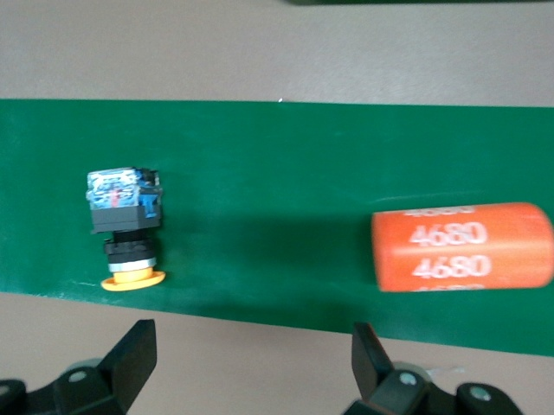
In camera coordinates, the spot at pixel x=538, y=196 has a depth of 8 inches.
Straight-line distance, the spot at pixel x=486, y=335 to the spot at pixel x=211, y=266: 7 inches.
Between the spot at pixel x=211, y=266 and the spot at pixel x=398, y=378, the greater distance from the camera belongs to the spot at pixel x=211, y=266.
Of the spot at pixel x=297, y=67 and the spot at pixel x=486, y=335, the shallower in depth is the spot at pixel x=486, y=335.
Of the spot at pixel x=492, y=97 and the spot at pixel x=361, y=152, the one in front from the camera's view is the spot at pixel x=361, y=152.
